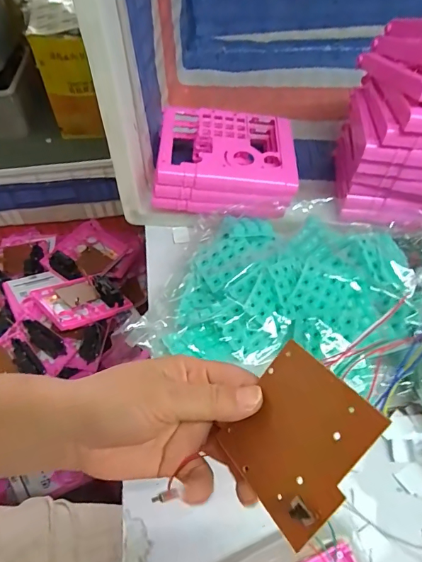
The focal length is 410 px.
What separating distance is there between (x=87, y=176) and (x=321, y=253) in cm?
72.3

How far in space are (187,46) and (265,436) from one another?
0.726 metres

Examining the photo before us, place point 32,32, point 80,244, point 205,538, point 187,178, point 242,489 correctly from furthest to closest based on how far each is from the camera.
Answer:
point 32,32, point 80,244, point 187,178, point 205,538, point 242,489

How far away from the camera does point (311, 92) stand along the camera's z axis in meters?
0.687

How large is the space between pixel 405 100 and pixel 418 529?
39.0 centimetres

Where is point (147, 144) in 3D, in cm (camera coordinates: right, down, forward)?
(-8.1, -17.0, 52.0)

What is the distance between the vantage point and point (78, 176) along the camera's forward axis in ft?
3.297

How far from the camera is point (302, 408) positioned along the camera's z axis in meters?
0.204

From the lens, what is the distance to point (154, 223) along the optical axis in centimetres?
54.2

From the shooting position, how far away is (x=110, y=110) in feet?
1.360

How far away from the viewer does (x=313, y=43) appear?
746 mm

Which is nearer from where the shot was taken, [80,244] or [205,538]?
[205,538]

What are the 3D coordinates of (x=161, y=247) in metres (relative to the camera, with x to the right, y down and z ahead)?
(-0.064, -0.042, 0.519)

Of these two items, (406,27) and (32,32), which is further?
(32,32)

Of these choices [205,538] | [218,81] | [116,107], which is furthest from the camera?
[218,81]

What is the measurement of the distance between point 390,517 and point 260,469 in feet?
0.739

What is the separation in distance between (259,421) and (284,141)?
385mm

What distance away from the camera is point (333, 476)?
0.179 meters

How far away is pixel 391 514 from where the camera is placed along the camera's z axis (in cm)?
35.3

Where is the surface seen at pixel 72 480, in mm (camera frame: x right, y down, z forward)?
(-239, 344, 657)

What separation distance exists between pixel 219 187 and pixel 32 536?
1.422 feet

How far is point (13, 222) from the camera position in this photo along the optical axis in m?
1.096
